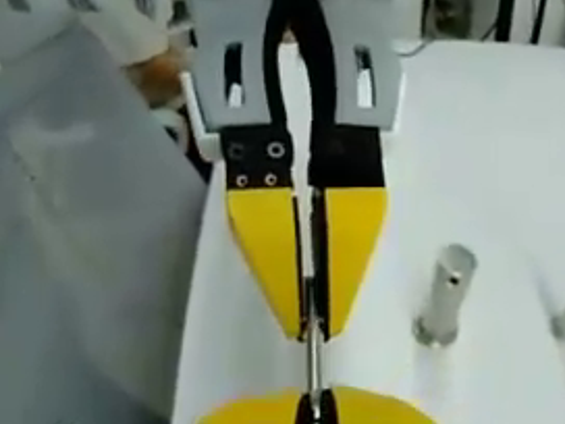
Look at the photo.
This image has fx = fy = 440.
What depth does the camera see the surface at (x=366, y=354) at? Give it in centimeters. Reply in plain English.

The distance from the camera to the surface at (x=366, y=354) is 23.0 cm.

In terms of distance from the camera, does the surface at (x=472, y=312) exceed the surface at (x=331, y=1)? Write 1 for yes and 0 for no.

1

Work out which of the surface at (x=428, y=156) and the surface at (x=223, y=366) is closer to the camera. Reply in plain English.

Of the surface at (x=428, y=156) and the surface at (x=223, y=366), the lower depth value goes to the surface at (x=223, y=366).

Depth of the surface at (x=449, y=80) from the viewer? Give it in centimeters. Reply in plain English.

Measured from the camera, the surface at (x=449, y=80) is 45.0 cm away.

